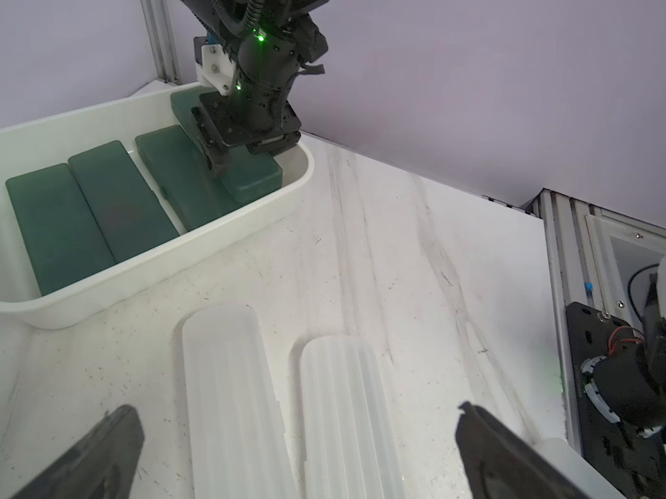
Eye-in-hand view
Question: How far is the white bracket at 214,69 from me, looking through this camera?
1. 67.3 cm 2. 128.2 cm 3. 35.4 cm 4. 18.6 cm
Answer: 3.

Question: Would you say the white storage box at 132,269 lies more than 40 cm from where the camera is?
1. Yes 2. No
Answer: 2.

Question: Along the viewing direction, how far away is the surface at 640,272?
1. 49.0 cm 2. 77.5 cm
Answer: 1.

Question: Which object, the surface at 100,287 or the surface at 34,91, has more distance to the camera?
1. the surface at 100,287 2. the surface at 34,91
Answer: 2.

Question: please estimate depth for the surface at 648,216
1. 29.3 cm 2. 55.7 cm 3. 15.4 cm 4. 106.1 cm
Answer: 2.

Question: Tell me how far into the scene the surface at 426,239 sits, measured from the camera.
1. 45.8 cm 2. 85.4 cm
Answer: 1.

Question: Tell me the distance between the camera and the surface at 619,311.
1. 43.8 cm 2. 21.3 cm
Answer: 1.

Question: So how far away from us is the surface at 483,320 in this picture?
1. 67.9 cm 2. 39.7 cm
Answer: 2.

